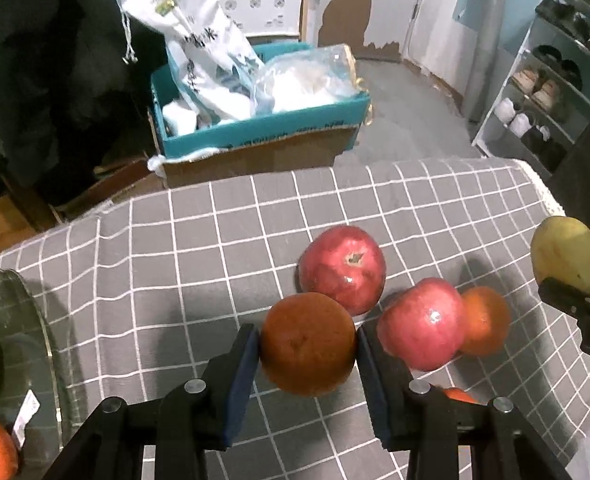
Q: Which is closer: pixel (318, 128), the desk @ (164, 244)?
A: The desk @ (164, 244) is the nearer one.
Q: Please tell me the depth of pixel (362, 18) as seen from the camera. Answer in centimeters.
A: It's about 124.4cm away.
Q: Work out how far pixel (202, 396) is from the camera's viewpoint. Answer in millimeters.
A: Around 69mm.
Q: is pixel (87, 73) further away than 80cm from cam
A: no
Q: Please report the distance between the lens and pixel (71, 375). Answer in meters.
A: Roughly 0.165m.
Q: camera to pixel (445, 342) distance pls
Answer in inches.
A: It's 6.4in away.
